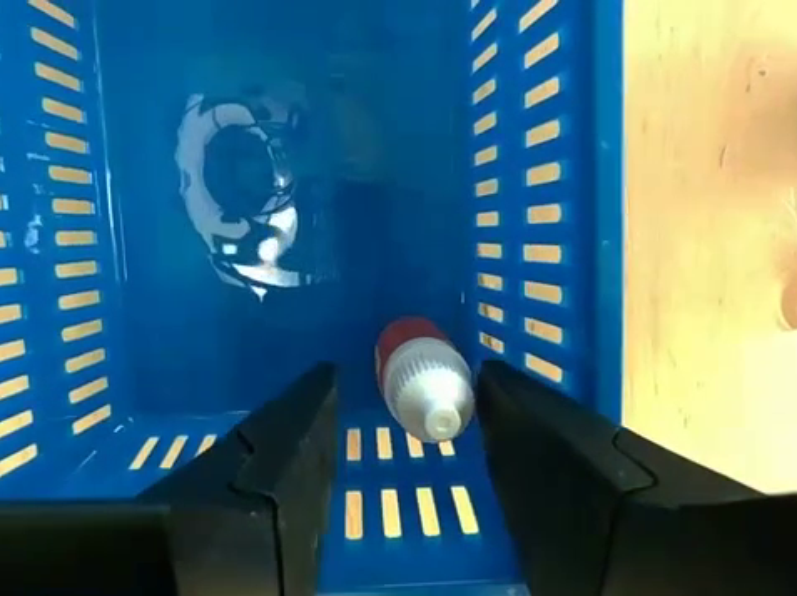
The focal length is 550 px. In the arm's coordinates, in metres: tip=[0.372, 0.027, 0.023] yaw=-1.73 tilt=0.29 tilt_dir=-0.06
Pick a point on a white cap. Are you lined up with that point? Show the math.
White cap: at (420, 383)
Going straight down, the gripper lands at: (420, 388)
Offset right in the image ≈ -0.001 m
Offset up in the image ≈ 0.004 m
Image right, in the arm's axes = (cos(yaw), sin(yaw)) = (cos(-1.73), sin(-1.73)) = (-0.159, -0.987)
Image up, in the arm's axes = (-sin(yaw), cos(yaw)) = (0.987, -0.159)
Move = offset right × image right + offset up × image up = -0.001 × (-0.159, -0.987) + 0.004 × (0.987, -0.159) = (0.004, 0.000) m
Goal = tip + move = (0.372, 0.027) + (0.004, 0.000) = (0.376, 0.027) m
Length of the move = √(0.004² + 0.000²) = 0.004 m
Lined up (within 0.02 m)? 0.004 < 0.02, so yes
